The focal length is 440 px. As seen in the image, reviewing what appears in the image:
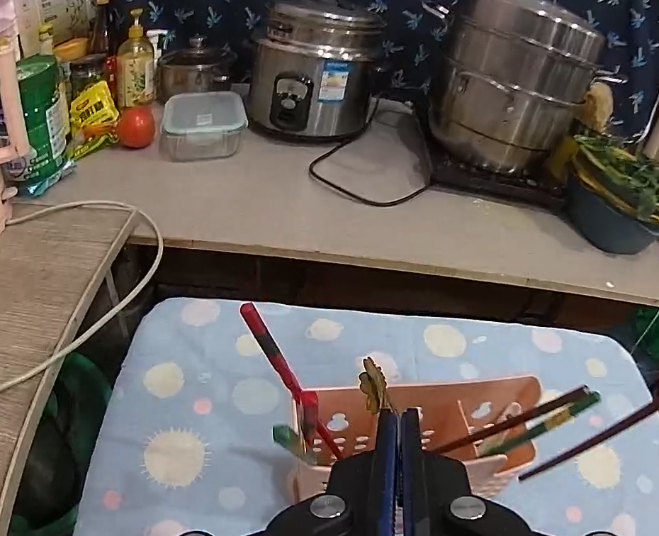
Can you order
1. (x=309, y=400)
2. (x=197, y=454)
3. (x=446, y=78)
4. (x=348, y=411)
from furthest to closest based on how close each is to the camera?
(x=446, y=78) → (x=197, y=454) → (x=348, y=411) → (x=309, y=400)

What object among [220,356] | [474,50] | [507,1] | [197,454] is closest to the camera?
[197,454]

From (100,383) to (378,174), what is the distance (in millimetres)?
581

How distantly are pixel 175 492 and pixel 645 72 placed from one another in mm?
1224

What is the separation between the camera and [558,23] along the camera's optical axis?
20.99 inches

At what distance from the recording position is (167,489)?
1.133ft

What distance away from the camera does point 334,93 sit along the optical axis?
2.422ft

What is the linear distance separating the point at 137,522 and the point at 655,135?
4.173 feet

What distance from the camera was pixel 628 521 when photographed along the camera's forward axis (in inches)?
12.81

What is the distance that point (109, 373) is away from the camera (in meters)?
0.66

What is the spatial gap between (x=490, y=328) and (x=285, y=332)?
26.7cm

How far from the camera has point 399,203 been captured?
690 mm

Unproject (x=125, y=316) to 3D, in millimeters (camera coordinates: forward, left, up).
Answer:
(668, 342, -73)

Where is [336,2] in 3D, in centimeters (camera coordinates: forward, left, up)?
(71.7, 0.7, 50.2)

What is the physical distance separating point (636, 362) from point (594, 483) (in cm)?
71.2

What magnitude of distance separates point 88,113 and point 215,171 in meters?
0.33

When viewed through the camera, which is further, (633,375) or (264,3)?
(264,3)

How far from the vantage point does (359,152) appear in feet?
2.66

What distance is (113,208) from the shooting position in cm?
55.0

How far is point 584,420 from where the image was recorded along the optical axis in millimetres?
433

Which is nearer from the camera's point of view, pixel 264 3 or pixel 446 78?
pixel 446 78

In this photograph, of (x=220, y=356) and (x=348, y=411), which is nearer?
(x=348, y=411)

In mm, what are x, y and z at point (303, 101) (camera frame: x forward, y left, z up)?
(731, 52, 292)
